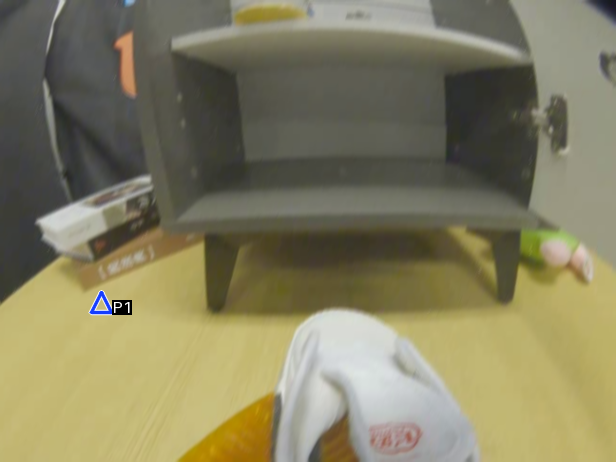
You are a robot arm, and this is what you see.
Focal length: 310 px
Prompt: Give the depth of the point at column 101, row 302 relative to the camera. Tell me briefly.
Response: 21.6 cm, roughly.

